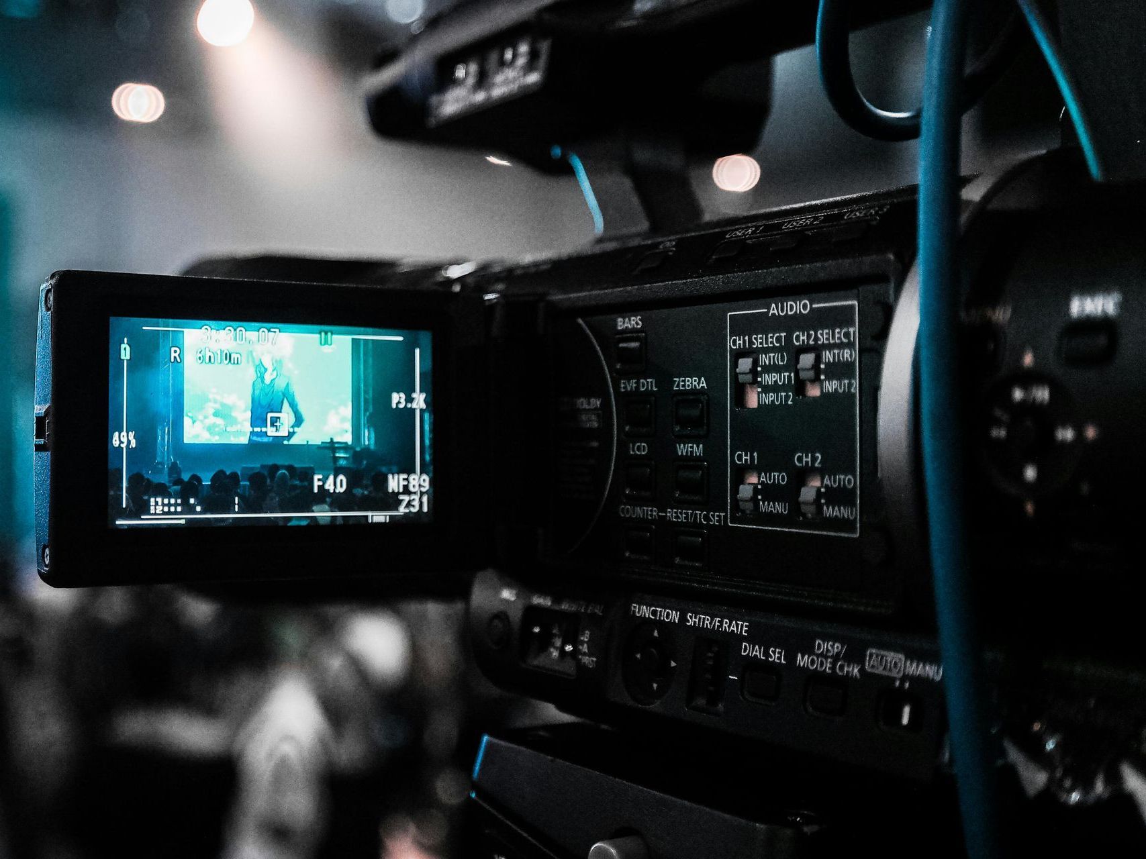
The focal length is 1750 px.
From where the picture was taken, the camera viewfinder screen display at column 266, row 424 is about 40.2 cm away.
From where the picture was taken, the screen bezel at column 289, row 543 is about 40.4 cm away.
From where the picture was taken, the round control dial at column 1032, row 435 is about 30.6 cm away.
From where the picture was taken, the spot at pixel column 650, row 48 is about 44.9 cm away.
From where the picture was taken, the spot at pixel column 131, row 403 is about 38.9 cm away.
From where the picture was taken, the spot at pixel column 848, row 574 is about 34.9 cm away.
